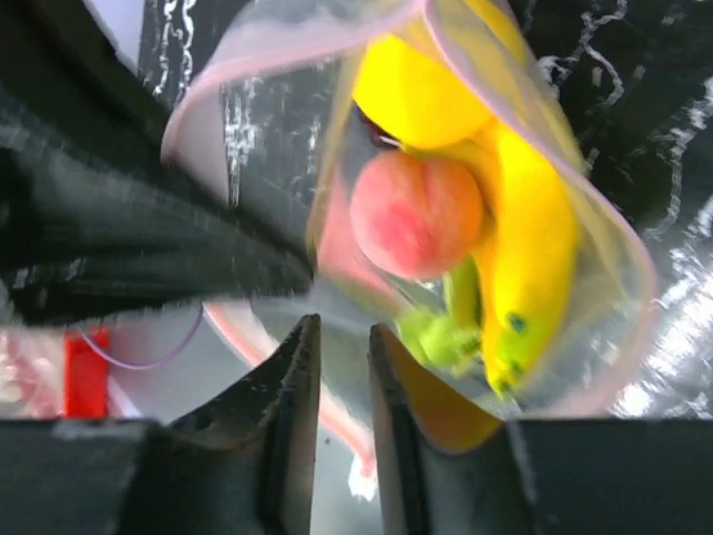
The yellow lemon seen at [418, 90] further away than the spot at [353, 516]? No
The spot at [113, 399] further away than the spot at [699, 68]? Yes
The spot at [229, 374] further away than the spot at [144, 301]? Yes
